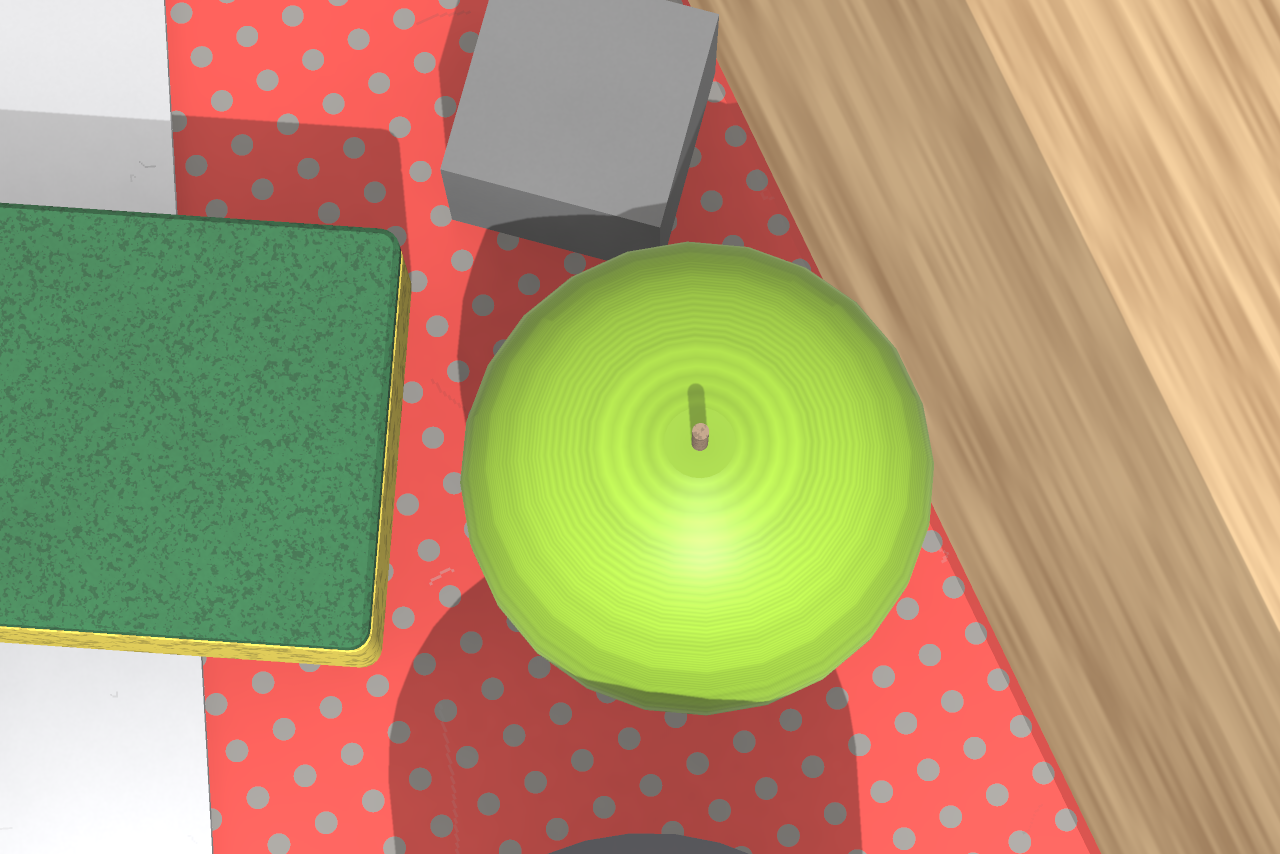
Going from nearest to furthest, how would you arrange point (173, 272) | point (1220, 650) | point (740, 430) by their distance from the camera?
point (740, 430) → point (173, 272) → point (1220, 650)

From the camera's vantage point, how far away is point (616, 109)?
23.48 inches

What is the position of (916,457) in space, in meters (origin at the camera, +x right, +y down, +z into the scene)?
(0.043, 0.005, 0.573)

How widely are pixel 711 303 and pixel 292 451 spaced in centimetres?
7.4

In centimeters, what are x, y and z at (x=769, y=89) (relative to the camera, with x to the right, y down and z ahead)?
(4.6, -12.1, 133.0)

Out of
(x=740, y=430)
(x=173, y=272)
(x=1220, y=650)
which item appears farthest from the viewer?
(x=1220, y=650)

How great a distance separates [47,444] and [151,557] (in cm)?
2.5

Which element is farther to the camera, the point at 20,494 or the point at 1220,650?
the point at 1220,650

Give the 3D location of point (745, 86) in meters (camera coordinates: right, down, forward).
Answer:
(0.038, -0.122, 1.330)

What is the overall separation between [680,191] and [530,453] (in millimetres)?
80

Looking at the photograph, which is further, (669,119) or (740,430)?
(669,119)

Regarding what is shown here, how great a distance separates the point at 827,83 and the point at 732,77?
0.112 ft

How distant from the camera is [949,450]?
130.8 centimetres

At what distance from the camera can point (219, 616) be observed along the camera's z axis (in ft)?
1.915

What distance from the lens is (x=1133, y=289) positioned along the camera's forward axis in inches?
51.88

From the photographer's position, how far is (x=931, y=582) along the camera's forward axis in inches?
24.42

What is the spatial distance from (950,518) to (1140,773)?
0.362 ft

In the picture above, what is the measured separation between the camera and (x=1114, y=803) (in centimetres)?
128.8

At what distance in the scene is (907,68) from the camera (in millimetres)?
1331

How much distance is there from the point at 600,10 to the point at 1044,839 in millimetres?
154

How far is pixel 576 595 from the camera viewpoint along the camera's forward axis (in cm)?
56.2

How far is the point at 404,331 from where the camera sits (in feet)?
2.018
